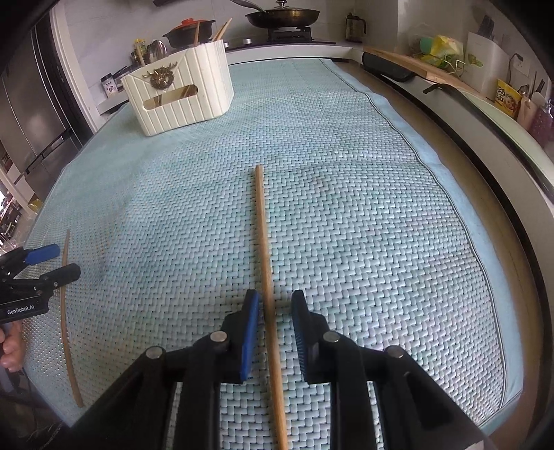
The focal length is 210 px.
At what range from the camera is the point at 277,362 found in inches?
4.26

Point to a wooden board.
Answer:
[409,58]

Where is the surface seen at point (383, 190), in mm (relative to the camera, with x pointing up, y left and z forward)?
(45, -99, 172)

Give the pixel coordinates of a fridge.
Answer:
(30, 114)

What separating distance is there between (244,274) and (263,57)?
2.393ft

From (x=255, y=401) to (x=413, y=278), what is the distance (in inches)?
5.18

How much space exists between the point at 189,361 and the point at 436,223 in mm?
202

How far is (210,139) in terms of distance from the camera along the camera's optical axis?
24.7cm

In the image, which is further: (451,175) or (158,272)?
(451,175)

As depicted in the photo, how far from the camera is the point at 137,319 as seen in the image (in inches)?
5.03

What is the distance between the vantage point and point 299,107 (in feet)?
0.924

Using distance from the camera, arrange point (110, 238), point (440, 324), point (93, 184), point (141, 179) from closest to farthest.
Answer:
point (440, 324)
point (110, 238)
point (141, 179)
point (93, 184)

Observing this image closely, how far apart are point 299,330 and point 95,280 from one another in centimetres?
19.3

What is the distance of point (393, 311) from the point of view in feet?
0.384

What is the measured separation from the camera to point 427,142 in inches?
8.49

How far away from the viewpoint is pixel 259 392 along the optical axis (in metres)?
0.100

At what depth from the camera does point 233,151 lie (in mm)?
224

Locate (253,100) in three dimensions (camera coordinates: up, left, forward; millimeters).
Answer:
(242, 36, 314)

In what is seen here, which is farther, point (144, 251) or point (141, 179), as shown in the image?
point (141, 179)
